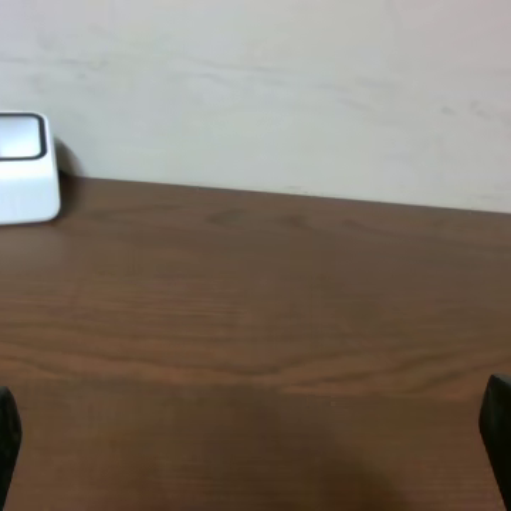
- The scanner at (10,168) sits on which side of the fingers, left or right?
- I'm going with left.
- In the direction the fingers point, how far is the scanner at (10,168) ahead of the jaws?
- I'd say 0.37 meters.
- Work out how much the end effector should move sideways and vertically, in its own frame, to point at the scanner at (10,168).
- You'd move 0.23 meters to the left and 0.04 meters down.
